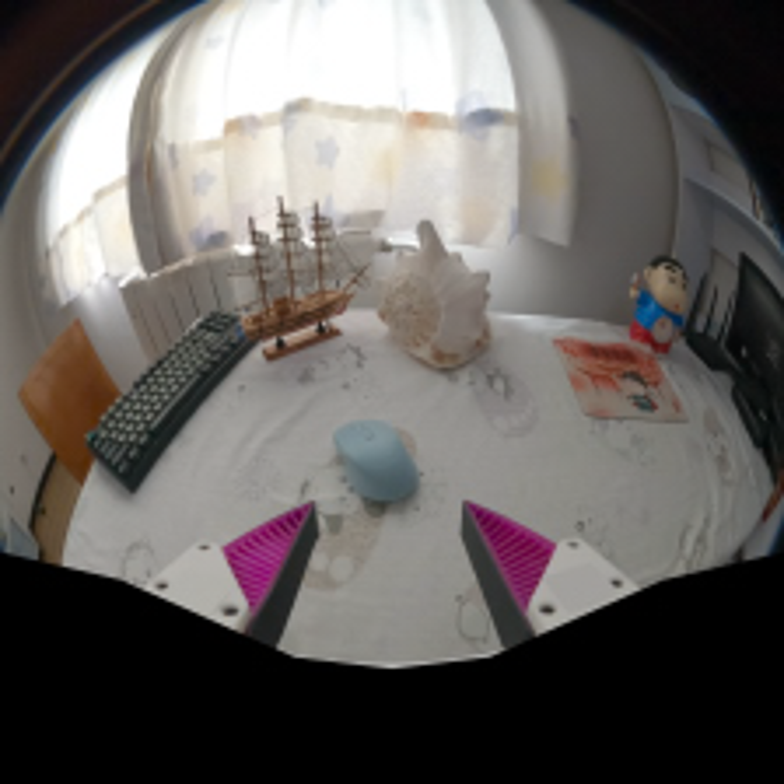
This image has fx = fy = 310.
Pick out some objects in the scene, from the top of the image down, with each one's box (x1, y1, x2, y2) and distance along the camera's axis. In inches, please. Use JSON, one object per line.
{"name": "wooden model ship", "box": [238, 200, 368, 360], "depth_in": 16.5}
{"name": "white conch shell", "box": [378, 220, 490, 368], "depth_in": 15.7}
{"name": "black keyboard", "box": [88, 312, 256, 490], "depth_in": 16.3}
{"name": "red illustrated booklet", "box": [553, 340, 690, 424], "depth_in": 16.0}
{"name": "blue computer mouse", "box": [332, 420, 420, 504], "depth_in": 10.5}

